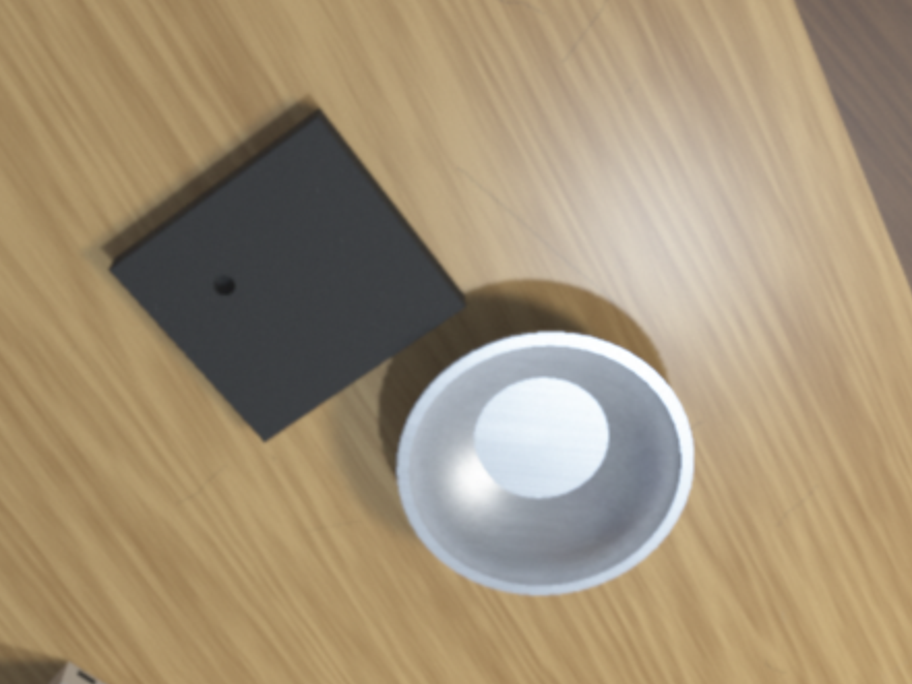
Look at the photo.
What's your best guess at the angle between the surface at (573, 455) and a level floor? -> Roughly 0°.
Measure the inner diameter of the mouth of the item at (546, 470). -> Roughly 90 mm.
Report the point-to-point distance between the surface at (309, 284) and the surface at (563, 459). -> Roughly 107 mm.
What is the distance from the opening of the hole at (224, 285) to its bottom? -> Roughly 6 mm.
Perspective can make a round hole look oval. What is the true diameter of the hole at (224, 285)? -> Roughly 7 mm.
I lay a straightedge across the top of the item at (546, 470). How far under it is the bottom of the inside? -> Roughly 23 mm.
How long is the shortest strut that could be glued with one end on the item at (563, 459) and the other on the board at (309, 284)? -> Roughly 13 mm.
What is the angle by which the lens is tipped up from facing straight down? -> Roughly 23°.
